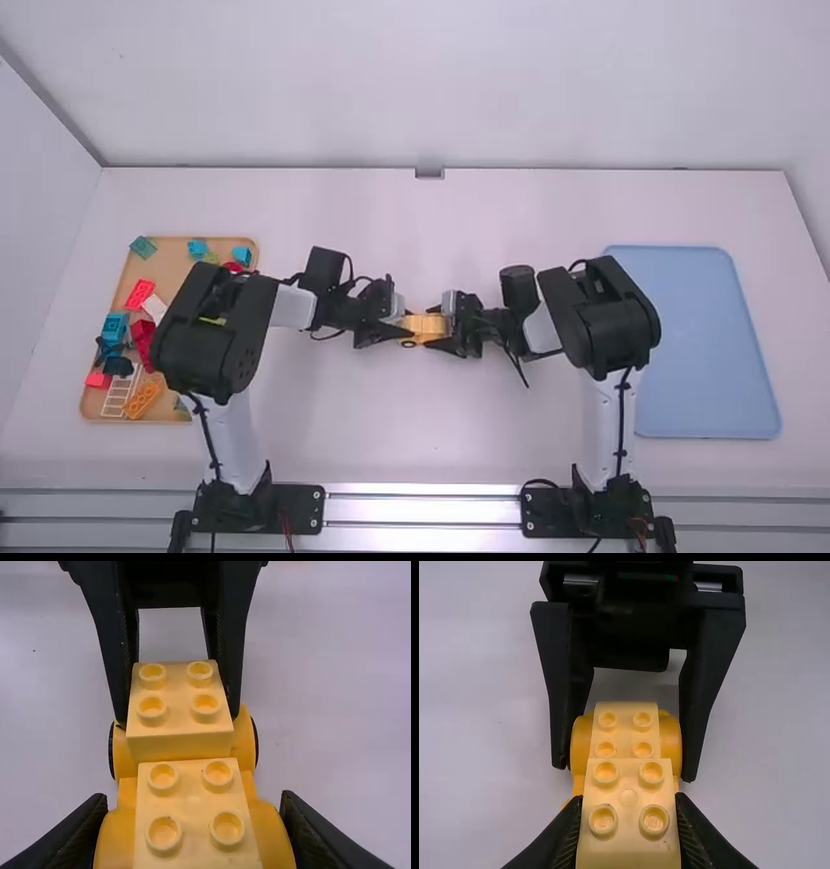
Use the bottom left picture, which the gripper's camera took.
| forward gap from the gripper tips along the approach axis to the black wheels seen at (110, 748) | 2.0 cm |
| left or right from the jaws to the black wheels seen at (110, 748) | left |
